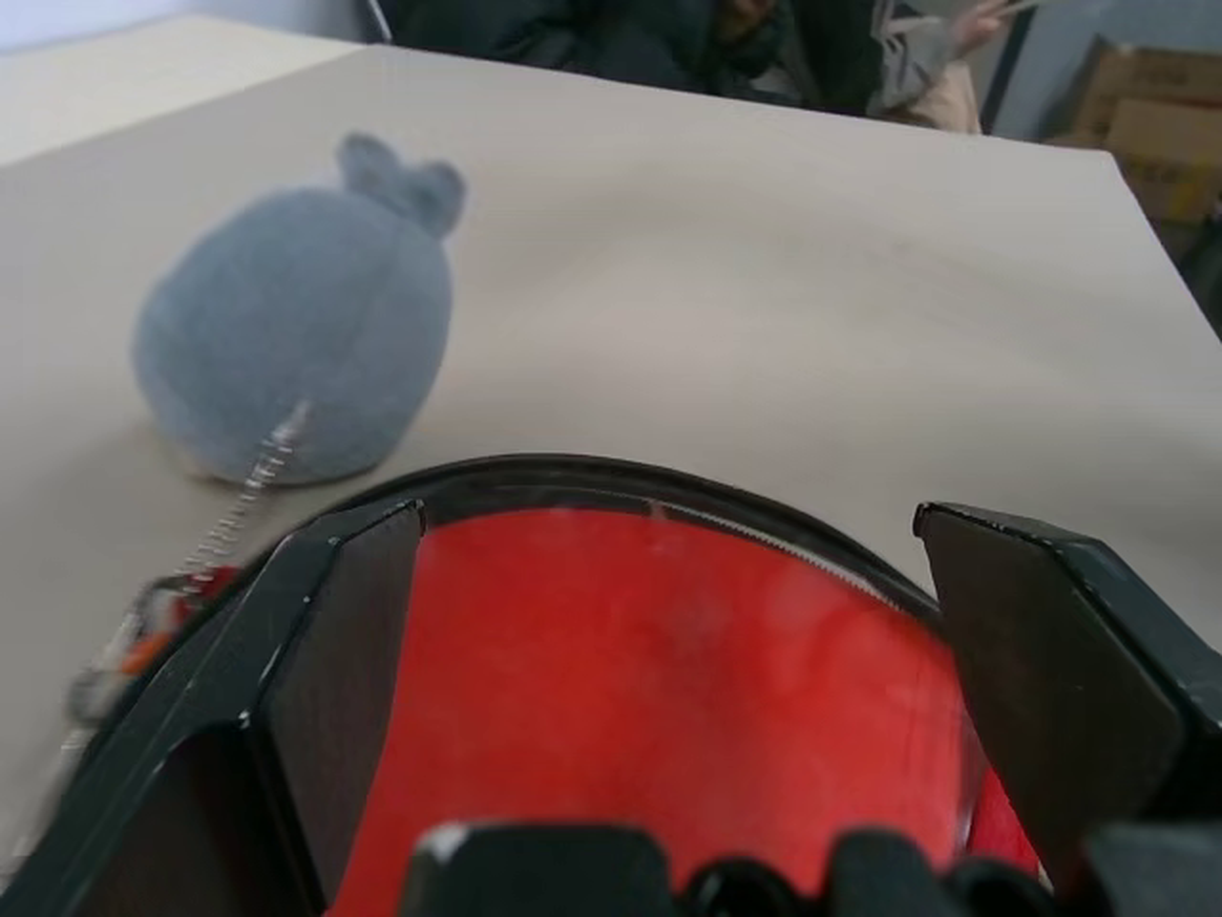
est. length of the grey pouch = 10.2 cm
